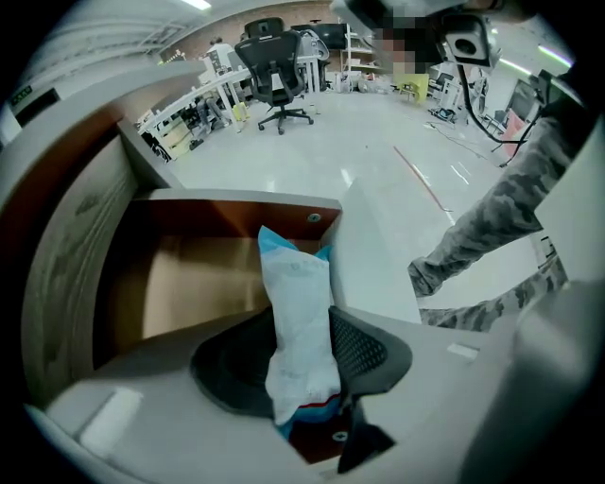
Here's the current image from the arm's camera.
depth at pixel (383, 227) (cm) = 8.8
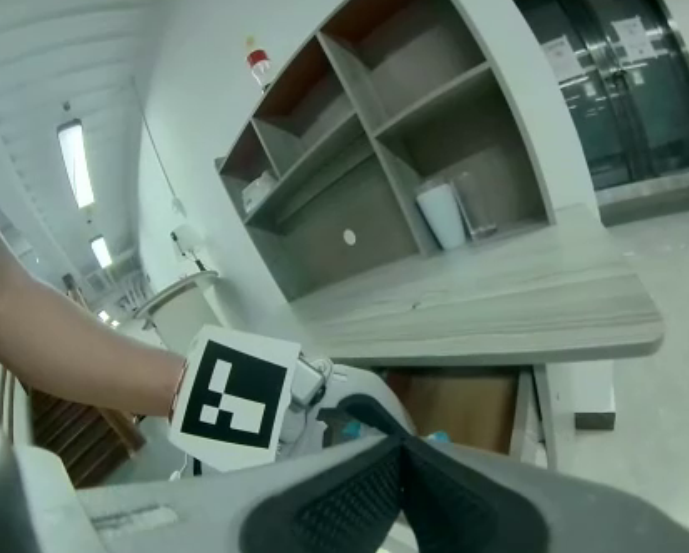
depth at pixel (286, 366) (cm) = 15.4
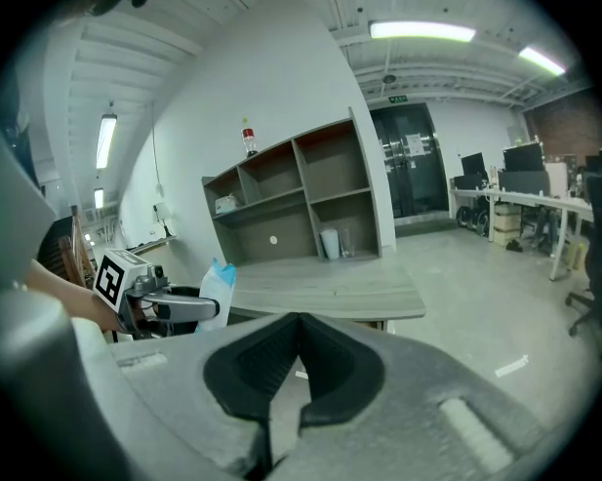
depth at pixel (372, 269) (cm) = 49.4
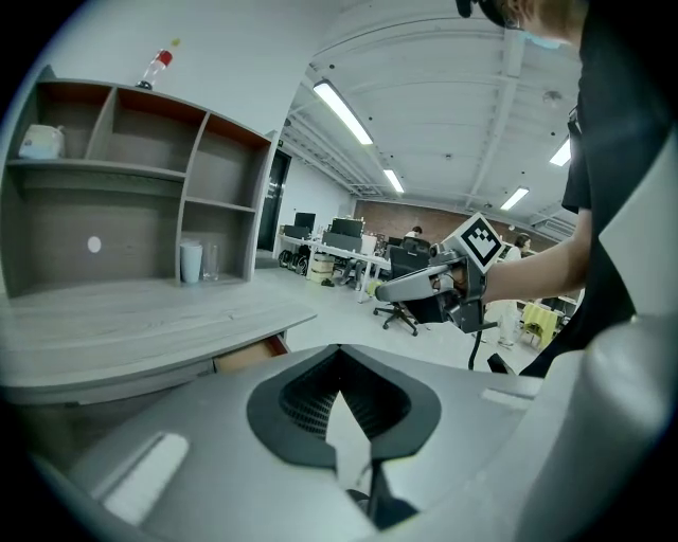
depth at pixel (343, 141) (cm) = 270.4
